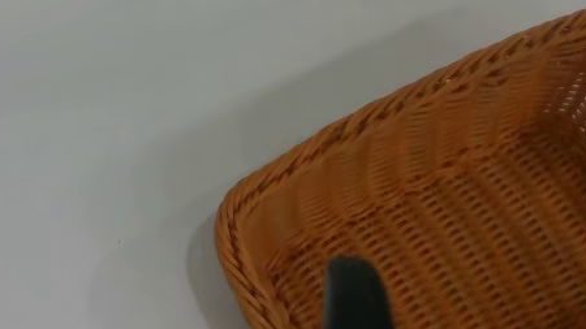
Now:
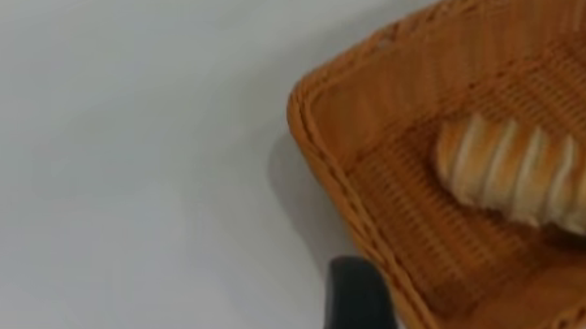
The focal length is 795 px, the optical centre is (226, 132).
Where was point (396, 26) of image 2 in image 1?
[345, 123]
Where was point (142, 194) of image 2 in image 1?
[37, 290]
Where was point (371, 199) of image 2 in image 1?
[302, 309]
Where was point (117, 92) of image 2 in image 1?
[13, 159]
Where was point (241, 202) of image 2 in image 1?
[153, 302]
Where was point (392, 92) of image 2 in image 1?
[333, 189]
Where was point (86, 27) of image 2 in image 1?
out of view
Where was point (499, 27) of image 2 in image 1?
[454, 119]
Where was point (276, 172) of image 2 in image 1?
[196, 266]
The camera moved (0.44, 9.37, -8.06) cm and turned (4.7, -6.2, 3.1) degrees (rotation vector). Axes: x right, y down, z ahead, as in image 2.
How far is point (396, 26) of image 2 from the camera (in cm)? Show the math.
Same point in image 1: (345, 123)
Lens distortion: small
Corrected for the turn = (345, 123) rotated by (-4.7, 6.2, -3.1) degrees = (436, 180)
Disparity in y = 180 - 26 = 154 px
Pixels from centre = 180 - 132 = 48 px
Depth = (focal length * move down - pixels from centre * move ahead) / disparity = (795 * 9.37 - 48 * (-8.06)) / 154 = (7449.15 - (-386.88)) / 154 = 7836.03 / 154 = 50.9 cm
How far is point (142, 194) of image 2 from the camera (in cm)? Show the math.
Same point in image 1: (37, 290)
Lens distortion: small
Corrected for the turn = (37, 290) rotated by (-4.7, 6.2, -3.1) degrees = (134, 363)
Disparity in y = 363 - 194 = 169 px
Pixels from centre = 363 - 132 = 231 px
Depth = (focal length * move down - pixels from centre * move ahead) / disparity = (795 * 9.37 - 231 * (-8.06)) / 169 = (7449.15 - (-1861.86)) / 169 = 9311.01 / 169 = 55.1 cm
